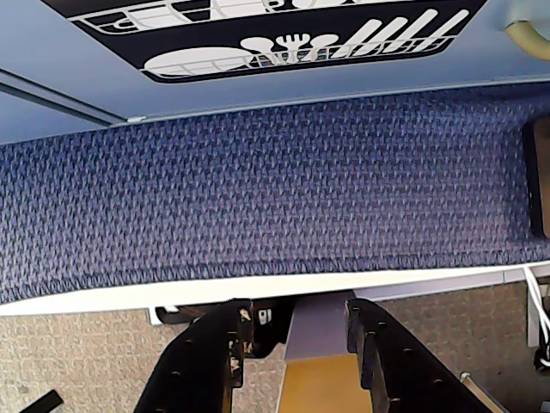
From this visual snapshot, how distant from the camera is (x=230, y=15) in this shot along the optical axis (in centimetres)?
21.9

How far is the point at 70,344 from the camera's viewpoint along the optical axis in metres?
0.803

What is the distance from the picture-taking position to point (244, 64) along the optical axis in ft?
0.935

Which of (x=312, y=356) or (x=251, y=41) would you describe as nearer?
(x=251, y=41)

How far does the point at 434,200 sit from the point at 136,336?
0.559m

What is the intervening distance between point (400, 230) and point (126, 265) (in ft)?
0.648

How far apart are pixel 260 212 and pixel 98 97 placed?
0.439ft

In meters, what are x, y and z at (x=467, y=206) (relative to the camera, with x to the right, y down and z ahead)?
(0.119, 0.003, 0.383)

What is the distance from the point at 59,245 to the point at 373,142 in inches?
9.48

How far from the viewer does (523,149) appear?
0.381 metres

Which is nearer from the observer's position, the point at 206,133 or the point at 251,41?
the point at 251,41

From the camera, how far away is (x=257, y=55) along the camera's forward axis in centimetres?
27.3

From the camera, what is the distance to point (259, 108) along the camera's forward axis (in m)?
0.389

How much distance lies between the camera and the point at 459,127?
380mm

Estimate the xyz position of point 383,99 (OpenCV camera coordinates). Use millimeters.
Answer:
(60, -71, 382)

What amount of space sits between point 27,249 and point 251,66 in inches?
9.47

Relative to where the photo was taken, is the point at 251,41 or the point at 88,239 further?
the point at 88,239

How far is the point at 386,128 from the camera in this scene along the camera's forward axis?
382 mm

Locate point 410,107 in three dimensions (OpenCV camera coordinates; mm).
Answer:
(78, -65, 380)

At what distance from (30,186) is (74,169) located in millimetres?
38

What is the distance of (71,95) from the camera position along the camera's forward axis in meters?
0.310
